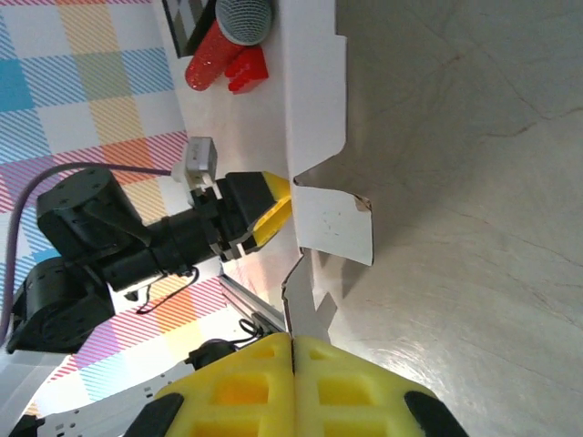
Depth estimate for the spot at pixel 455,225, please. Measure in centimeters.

Estimated at 23.0 cm.

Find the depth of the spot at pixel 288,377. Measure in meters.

Around 0.069 m.

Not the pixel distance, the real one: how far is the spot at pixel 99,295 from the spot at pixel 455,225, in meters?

My estimate is 0.300 m.

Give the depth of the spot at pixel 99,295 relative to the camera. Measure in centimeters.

32.2 cm or so.

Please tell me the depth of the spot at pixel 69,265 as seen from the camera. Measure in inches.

Around 12.2 in.

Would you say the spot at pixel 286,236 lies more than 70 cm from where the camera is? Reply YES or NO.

NO

